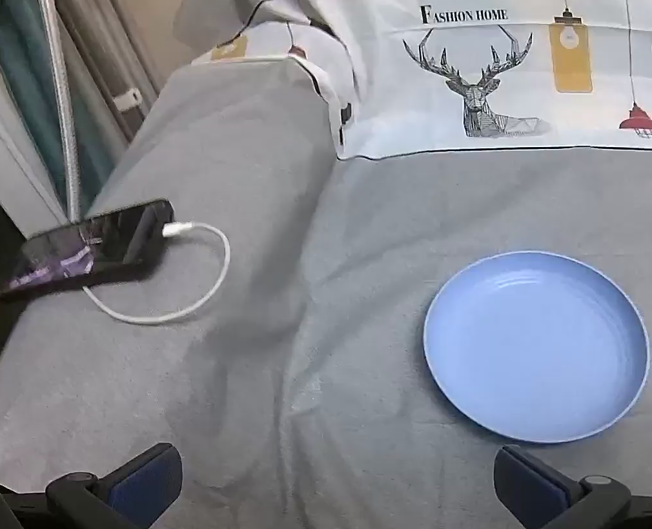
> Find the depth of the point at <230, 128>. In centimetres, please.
approx. 45.5 cm
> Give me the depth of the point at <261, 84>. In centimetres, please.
approx. 50.7 cm
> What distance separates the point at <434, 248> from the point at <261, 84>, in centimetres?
approx. 26.1 cm
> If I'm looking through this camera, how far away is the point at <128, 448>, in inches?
approx. 9.7 in
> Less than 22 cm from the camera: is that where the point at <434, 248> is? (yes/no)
no
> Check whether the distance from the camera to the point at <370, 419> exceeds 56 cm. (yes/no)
no
